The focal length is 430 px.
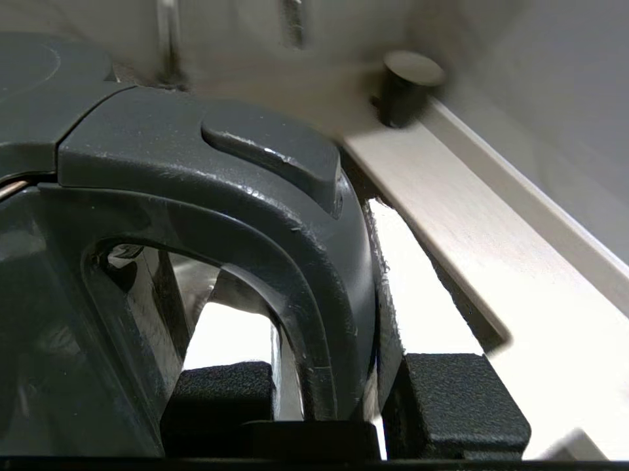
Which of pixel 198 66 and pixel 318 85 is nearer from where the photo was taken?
pixel 198 66

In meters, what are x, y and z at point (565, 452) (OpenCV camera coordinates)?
(0.252, 0.219, 0.439)

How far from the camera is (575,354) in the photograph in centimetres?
51.4

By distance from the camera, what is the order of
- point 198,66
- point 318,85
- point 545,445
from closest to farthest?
point 545,445 < point 198,66 < point 318,85

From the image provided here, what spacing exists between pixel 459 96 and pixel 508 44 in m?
0.10

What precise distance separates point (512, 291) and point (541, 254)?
95 millimetres

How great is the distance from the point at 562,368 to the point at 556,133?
29.5cm

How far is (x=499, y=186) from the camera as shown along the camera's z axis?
653mm

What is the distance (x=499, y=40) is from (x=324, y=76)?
0.858 ft

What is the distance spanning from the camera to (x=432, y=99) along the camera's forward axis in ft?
2.37

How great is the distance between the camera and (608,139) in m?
0.53

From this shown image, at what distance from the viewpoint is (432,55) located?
696mm

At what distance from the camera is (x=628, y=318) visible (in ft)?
1.83

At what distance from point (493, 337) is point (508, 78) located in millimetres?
353

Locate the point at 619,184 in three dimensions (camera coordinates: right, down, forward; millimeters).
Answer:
(361, -60, 529)

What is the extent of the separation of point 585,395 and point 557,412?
0.05m

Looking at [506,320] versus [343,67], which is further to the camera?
[343,67]

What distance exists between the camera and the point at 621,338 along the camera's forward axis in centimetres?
54.0

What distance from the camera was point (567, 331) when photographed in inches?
21.00

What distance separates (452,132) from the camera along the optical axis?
701 mm

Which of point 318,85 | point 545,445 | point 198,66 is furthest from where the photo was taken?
point 318,85

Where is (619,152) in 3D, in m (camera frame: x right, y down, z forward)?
(0.353, -0.096, 0.519)
